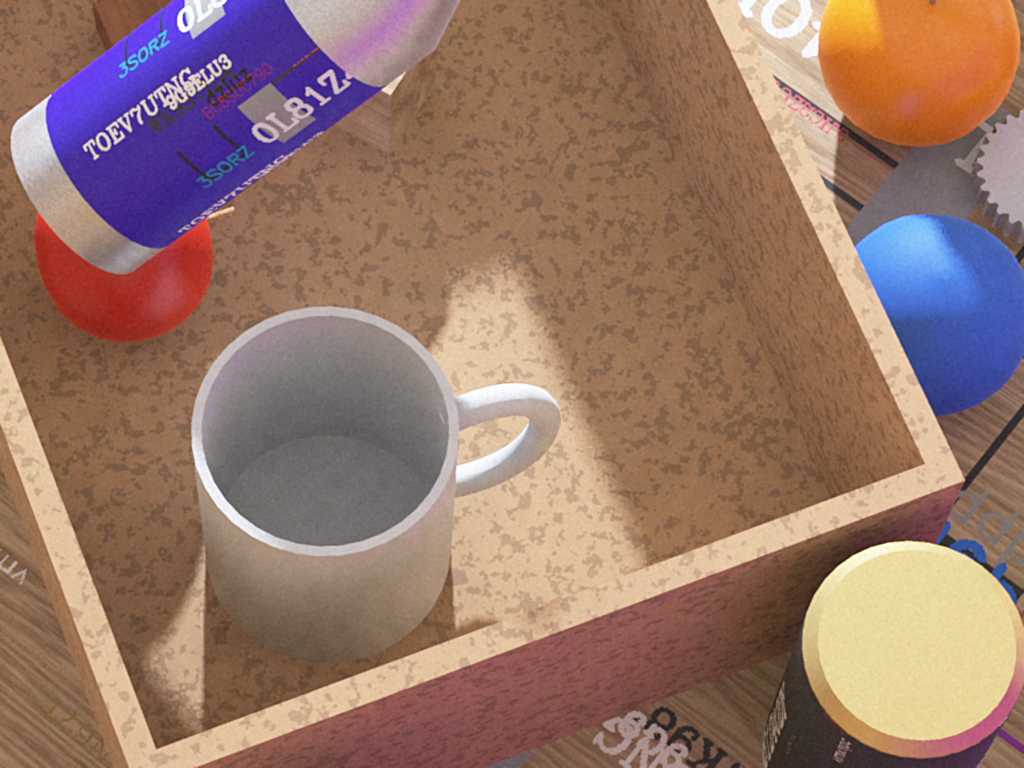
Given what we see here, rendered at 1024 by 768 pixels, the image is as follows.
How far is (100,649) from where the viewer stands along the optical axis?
3.349ft

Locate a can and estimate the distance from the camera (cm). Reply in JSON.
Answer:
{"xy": [899, 665], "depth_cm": 102.6}

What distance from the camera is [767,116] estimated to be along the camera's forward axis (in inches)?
43.04

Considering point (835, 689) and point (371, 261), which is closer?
point (835, 689)

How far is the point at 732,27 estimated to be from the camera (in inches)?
43.48

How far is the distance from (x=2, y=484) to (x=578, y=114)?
235 mm

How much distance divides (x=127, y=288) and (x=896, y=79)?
26.4cm

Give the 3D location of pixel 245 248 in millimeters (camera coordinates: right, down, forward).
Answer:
(-90, -46, 1197)

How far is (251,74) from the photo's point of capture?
105.1cm

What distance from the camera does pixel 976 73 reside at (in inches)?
46.34

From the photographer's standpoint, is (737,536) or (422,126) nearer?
(737,536)

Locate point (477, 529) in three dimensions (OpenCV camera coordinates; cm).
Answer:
(-1.1, 4.8, 116.3)

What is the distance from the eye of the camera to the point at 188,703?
1137 millimetres

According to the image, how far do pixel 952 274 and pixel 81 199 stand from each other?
0.279 metres

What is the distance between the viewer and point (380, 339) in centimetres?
108.3

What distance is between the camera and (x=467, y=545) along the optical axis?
1.161 metres

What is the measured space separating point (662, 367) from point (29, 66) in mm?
242

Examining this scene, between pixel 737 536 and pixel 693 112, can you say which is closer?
pixel 737 536
